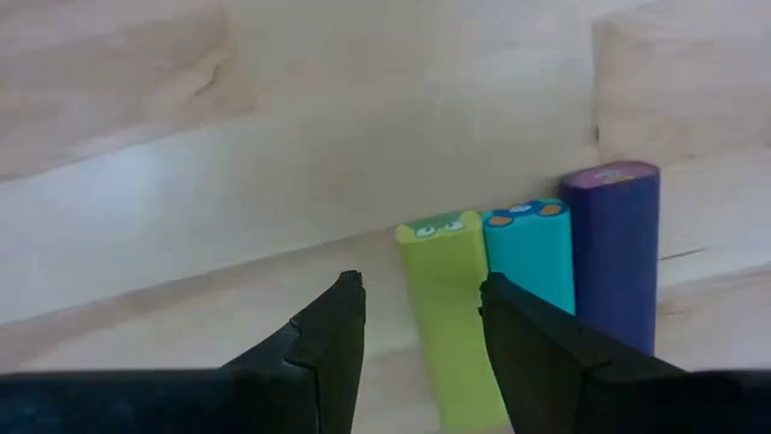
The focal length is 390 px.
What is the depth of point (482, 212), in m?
0.12
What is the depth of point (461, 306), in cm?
11.6
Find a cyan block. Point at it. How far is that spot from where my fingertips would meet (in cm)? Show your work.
Where the fingertips would meet: pixel (425, 289), depth ≈ 11.0 cm
Cyan block: pixel (530, 252), depth ≈ 11.2 cm
Ahead = object depth − fingertip depth = 11.2 − 11.0 = 0.2 cm
Right of the fingertips ≈ 3.0 cm
Down from the fingertips ≈ -1.0 cm
Straight-line distance = √(ahead² + right² + down²) = √(0.2² + 3.0² + (-1.0)²) = 3.2 cm
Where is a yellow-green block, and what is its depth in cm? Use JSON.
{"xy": [448, 315], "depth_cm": 11.7}
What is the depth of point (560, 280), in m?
0.12
